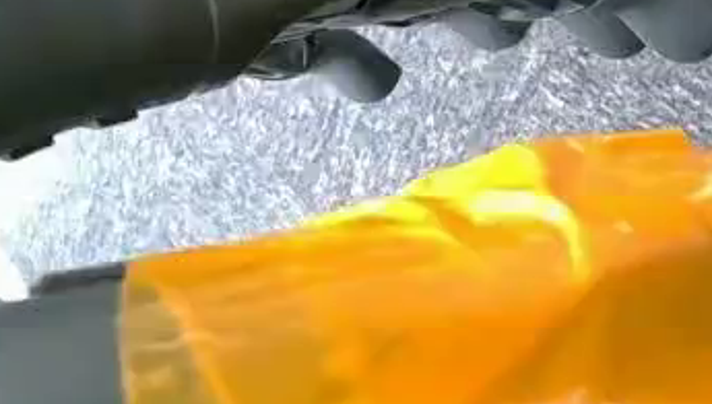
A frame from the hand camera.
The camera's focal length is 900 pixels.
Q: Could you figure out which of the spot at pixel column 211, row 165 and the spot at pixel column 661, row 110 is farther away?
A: spot at pixel column 211, row 165
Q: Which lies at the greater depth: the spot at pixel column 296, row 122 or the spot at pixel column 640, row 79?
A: spot at pixel column 296, row 122
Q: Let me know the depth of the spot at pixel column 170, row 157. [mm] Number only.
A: 1033
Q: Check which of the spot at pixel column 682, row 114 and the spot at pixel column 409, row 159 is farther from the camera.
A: spot at pixel column 409, row 159
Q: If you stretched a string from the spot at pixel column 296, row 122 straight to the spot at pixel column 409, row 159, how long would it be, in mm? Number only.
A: 152
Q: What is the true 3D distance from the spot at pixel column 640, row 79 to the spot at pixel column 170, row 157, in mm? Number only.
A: 593
